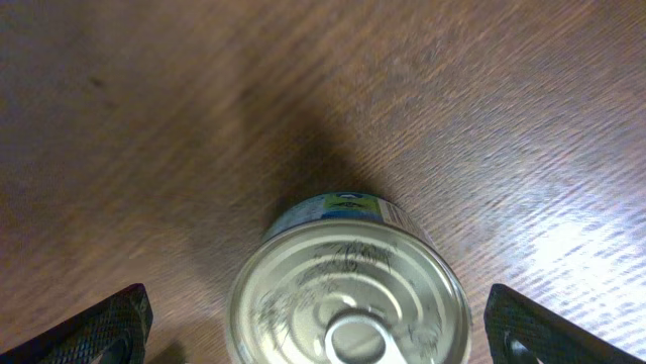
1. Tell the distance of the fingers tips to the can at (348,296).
10mm.
